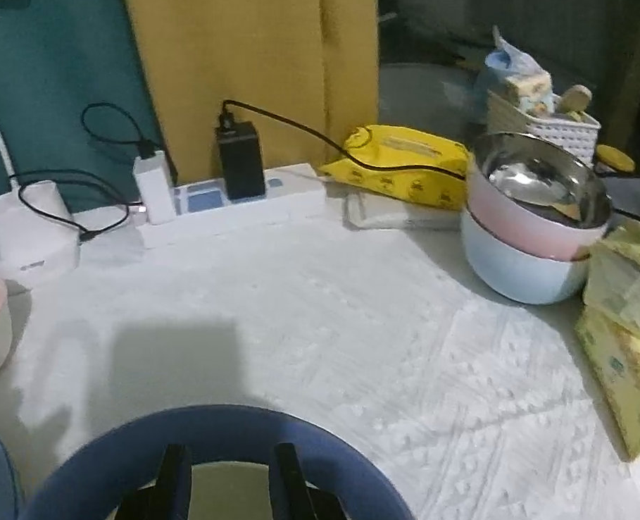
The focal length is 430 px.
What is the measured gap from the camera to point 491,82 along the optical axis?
408mm

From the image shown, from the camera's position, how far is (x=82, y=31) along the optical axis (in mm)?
345

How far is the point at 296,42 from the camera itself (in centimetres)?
37.2

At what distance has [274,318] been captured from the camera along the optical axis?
0.325 m

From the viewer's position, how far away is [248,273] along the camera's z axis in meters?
0.366

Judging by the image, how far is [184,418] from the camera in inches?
6.48

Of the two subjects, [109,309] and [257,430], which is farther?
[109,309]

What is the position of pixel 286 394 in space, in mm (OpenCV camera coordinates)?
(-21, 86, 271)

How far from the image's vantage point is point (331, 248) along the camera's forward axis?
1.284 feet

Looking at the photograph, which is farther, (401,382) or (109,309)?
(109,309)

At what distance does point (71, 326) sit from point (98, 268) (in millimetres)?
78

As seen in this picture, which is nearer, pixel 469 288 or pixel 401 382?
pixel 401 382

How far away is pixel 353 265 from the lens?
1.223 feet

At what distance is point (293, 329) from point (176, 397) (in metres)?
0.099

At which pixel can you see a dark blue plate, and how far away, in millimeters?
(235,437), 163 millimeters

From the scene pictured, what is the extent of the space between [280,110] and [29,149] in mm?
265

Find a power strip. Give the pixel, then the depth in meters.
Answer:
[235, 205], 0.407 meters

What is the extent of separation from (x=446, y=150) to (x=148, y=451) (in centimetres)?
37.4

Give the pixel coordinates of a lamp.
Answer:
[31,226]

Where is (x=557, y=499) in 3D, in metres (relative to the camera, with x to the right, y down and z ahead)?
(0.153, 0.131, 0.204)
